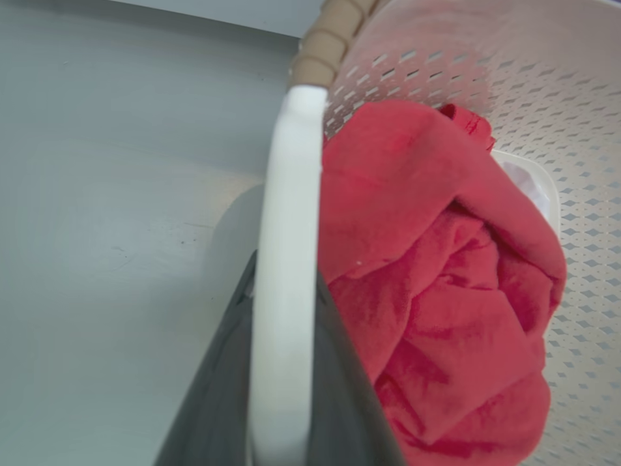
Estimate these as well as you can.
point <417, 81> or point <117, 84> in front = point <417, 81>
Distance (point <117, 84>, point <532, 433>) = 0.29 meters
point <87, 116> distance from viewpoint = 0.19 meters
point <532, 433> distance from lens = 0.13 meters
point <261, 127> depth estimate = 0.23 meters
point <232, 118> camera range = 0.22 meters
